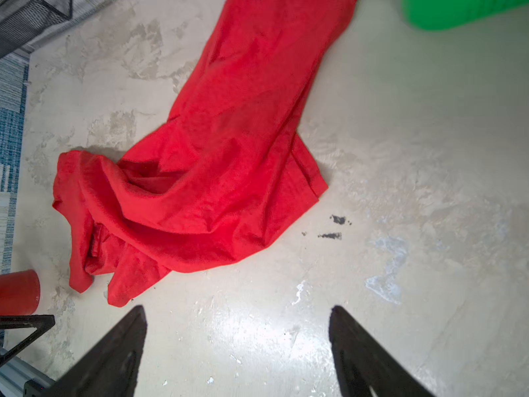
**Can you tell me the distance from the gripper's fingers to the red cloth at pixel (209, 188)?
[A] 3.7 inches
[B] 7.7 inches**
B

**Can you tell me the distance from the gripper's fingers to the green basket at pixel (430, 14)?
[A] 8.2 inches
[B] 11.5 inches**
B

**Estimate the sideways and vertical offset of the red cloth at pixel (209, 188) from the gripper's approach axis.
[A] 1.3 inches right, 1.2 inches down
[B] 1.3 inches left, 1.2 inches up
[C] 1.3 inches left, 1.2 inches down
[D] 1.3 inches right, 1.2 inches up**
C

